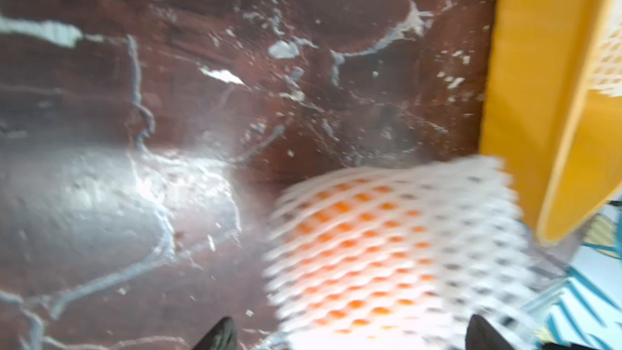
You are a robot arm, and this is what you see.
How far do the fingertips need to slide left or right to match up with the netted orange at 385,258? Right 0.5 in.
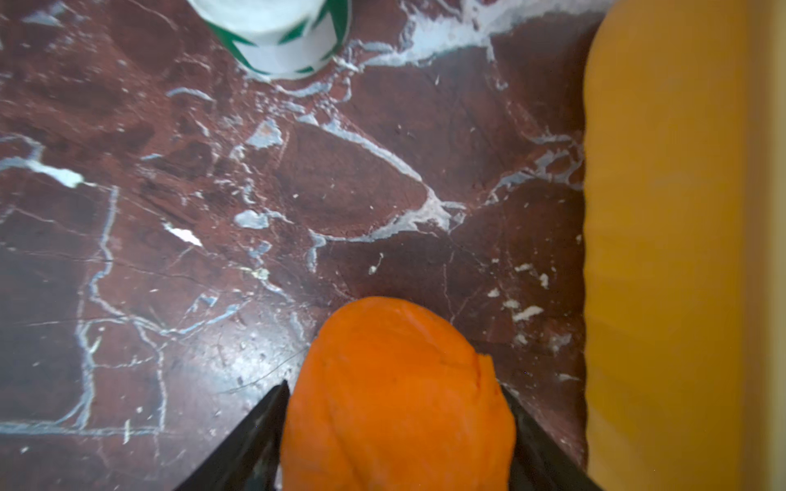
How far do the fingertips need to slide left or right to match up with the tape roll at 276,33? Left 1.4 in.
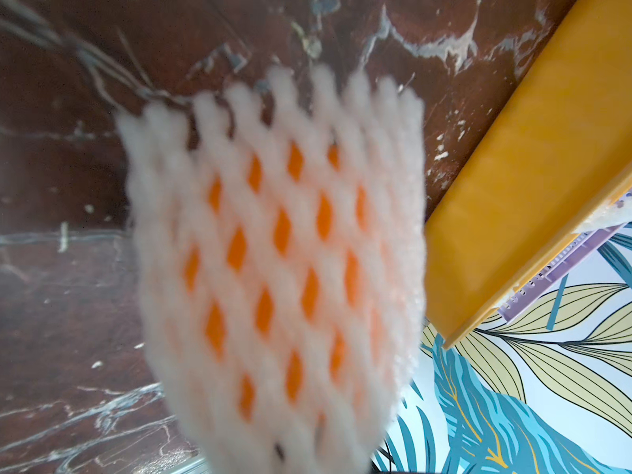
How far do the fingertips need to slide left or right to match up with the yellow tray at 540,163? Right 4.7 in.
